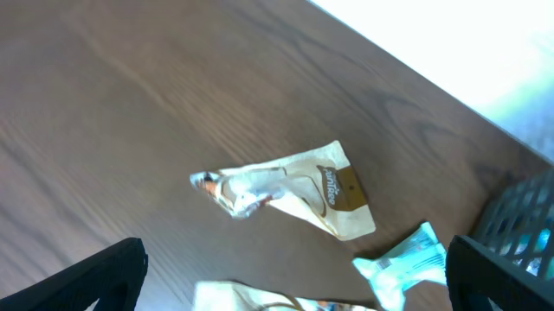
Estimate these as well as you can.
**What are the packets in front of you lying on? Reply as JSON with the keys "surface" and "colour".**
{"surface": "wood-grain surface", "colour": "brown"}

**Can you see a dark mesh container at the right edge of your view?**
Yes, partly in view.

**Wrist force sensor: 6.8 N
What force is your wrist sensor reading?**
My wrist force sensor reads 6.8 N.

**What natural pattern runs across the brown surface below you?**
Wood grain

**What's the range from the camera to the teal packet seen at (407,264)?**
Approx. 34.9 cm.

